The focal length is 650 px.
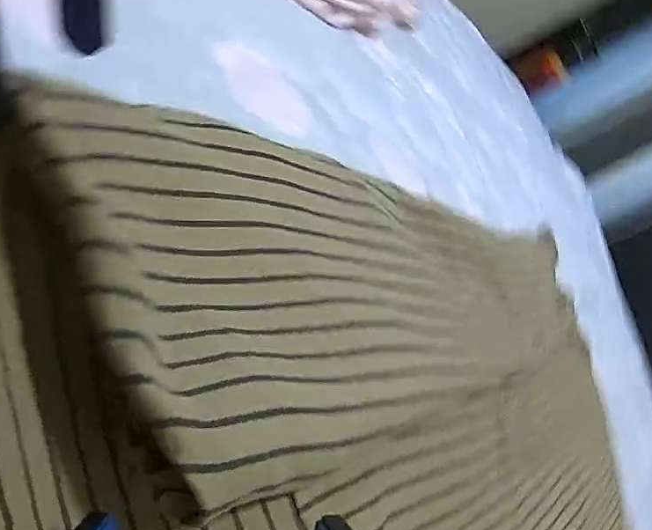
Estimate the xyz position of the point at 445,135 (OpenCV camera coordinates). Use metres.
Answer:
(0.119, -0.130, 0.639)

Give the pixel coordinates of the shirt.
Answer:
(246, 326)

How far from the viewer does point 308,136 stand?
0.375 meters

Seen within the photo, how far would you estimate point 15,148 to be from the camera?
15.7 cm

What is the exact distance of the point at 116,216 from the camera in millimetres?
160

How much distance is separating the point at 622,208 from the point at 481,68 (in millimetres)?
1480

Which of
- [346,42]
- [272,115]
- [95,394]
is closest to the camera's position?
[95,394]

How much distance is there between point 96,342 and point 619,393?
2.736 feet

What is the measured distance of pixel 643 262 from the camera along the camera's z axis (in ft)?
7.387

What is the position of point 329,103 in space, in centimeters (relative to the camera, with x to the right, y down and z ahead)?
(0.4, -10.7, 42.9)

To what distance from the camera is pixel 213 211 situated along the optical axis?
188 millimetres

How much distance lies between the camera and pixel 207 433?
0.513 feet

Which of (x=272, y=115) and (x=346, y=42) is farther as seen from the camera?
(x=346, y=42)

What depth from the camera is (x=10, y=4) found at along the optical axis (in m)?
0.230

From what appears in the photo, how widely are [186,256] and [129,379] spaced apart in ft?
0.132

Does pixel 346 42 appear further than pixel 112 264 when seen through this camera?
Yes

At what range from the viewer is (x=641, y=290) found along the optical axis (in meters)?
2.221

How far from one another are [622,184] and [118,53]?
7.910 feet
